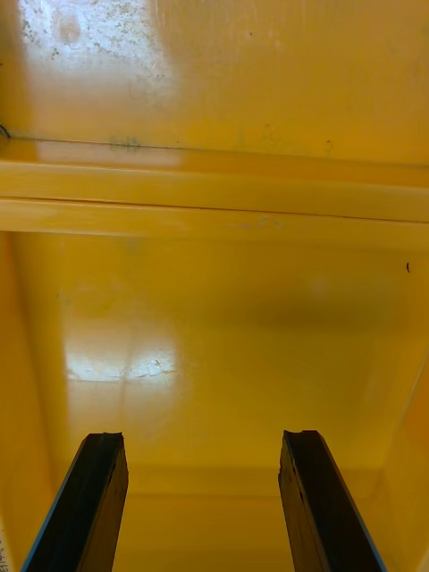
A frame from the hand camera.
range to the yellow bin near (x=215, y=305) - 24.6 cm
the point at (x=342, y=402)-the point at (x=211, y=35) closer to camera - the point at (x=211, y=35)
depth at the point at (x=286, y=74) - 19.0 cm
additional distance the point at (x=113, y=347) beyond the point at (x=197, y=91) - 6.5 cm
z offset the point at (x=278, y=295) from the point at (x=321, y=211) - 8.8 cm
